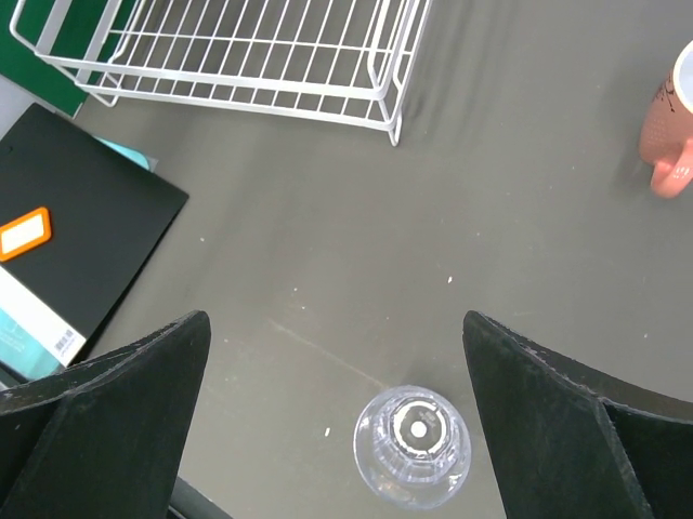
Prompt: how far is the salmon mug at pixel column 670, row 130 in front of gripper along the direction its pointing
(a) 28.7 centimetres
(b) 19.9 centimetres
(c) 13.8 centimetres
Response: (b)

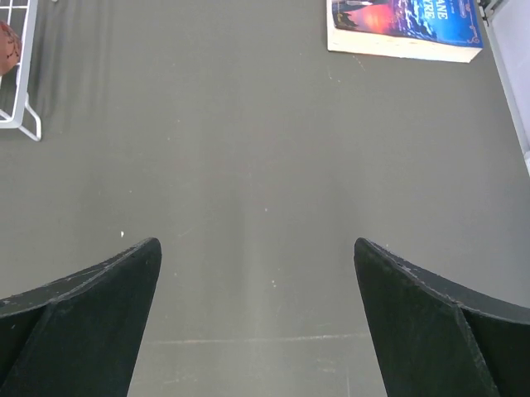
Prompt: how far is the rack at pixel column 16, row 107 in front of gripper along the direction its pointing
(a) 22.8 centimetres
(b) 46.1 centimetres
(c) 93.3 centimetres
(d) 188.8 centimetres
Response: (a)

